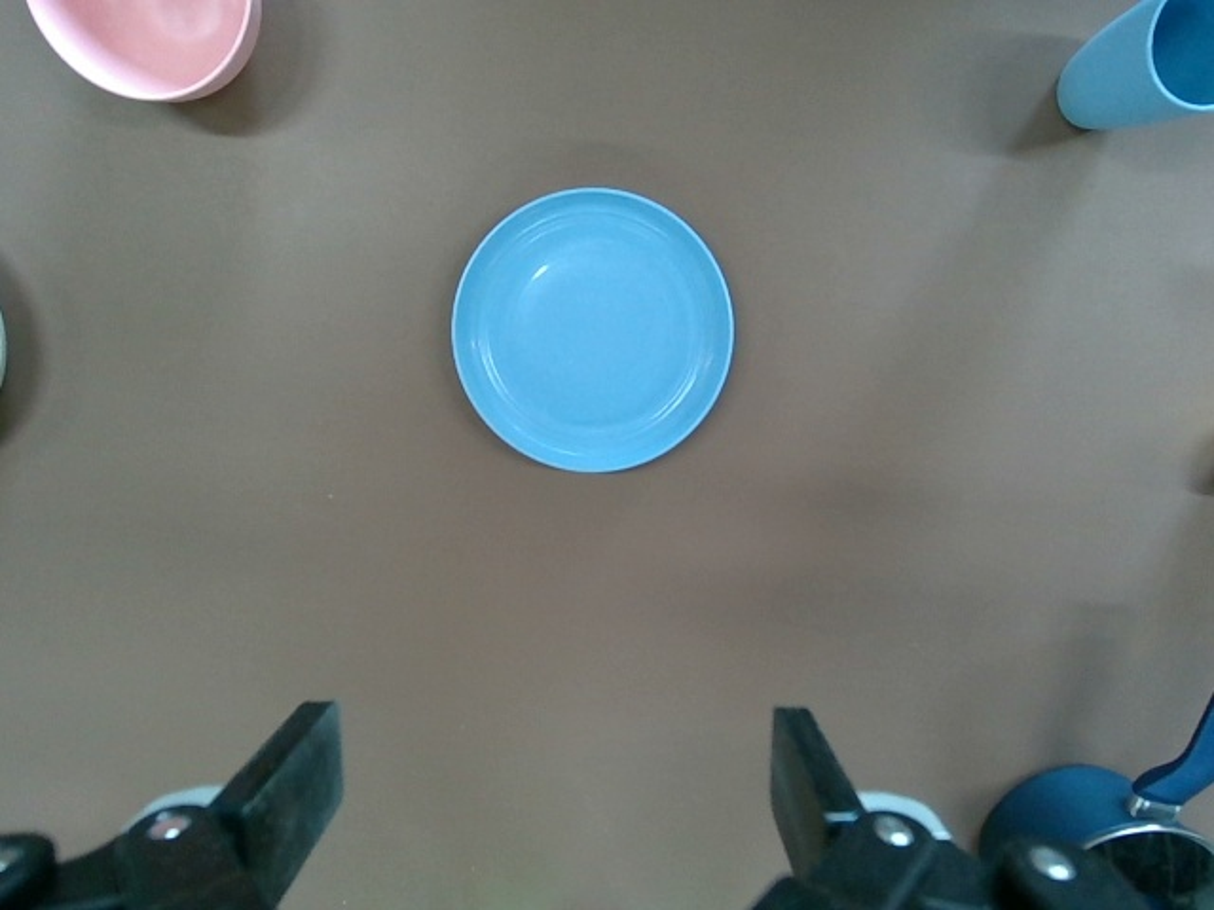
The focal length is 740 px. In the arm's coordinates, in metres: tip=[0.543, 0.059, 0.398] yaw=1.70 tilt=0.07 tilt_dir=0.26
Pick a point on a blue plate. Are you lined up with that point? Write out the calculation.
Blue plate: at (592, 323)
Where the gripper would land: (586, 440)
Offset right in the image ≈ 0.006 m
Offset up in the image ≈ 0.086 m
Image right, in the arm's axes = (cos(yaw), sin(yaw)) = (cos(1.70), sin(1.70)) = (-0.129, 0.992)
Image up, in the arm's axes = (-sin(yaw), cos(yaw)) = (-0.992, -0.129)
Move = offset right × image right + offset up × image up = 0.006 × (-0.129, 0.992) + 0.086 × (-0.992, -0.129) = (-0.086, -0.005) m
New position = tip + move = (0.543, 0.059) + (-0.086, -0.005) = (0.457, 0.054) m
Length of the move = √((-0.086)² + (-0.005)²) = 0.086 m
Lined up (within 0.02 m)? 0.086 ≥ 0.02, so no
